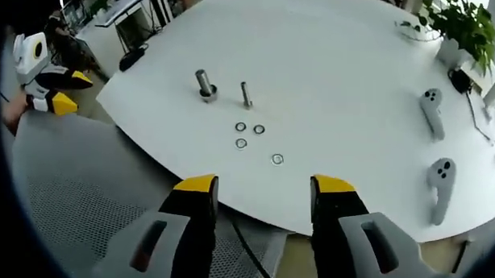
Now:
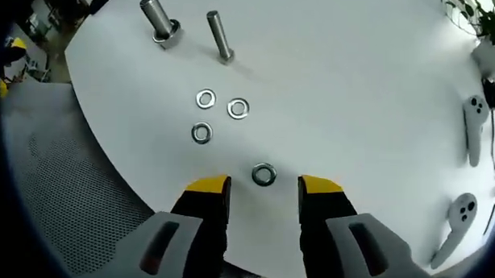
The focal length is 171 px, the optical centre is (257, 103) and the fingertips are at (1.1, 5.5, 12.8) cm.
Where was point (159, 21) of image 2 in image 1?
[205, 86]
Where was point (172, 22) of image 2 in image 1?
[212, 86]
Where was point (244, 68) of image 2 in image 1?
[262, 110]
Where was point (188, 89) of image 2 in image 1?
[228, 124]
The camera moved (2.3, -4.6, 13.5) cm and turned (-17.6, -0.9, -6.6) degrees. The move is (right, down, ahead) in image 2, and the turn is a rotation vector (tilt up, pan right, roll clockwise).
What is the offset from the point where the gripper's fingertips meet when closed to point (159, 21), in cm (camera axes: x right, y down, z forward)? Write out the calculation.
Match in image 1: (205, 86)
Lens distortion: too large to triangulate
Depth by eye ≈ 14.0 cm
Right of the camera ≈ -10.2 cm
Down from the camera ≈ -8.5 cm
Offset = (right, down, depth) − fingertips = (-10.2, -8.5, 14.0) − (1.1, 5.5, 12.8) = (-11.3, -14.0, 1.2) cm
Between the fingers? no
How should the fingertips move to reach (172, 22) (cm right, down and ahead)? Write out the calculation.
Match in image 1: (212, 86)
Lens distortion: too large to triangulate
Depth by eye ≈ 16.6 cm
Right of the camera ≈ -10.0 cm
Down from the camera ≈ -9.5 cm
Offset = (right, down, depth) − fingertips = (-10.0, -9.5, 16.6) − (1.1, 5.5, 12.8) = (-11.1, -15.0, 3.8) cm
Between the fingers? no
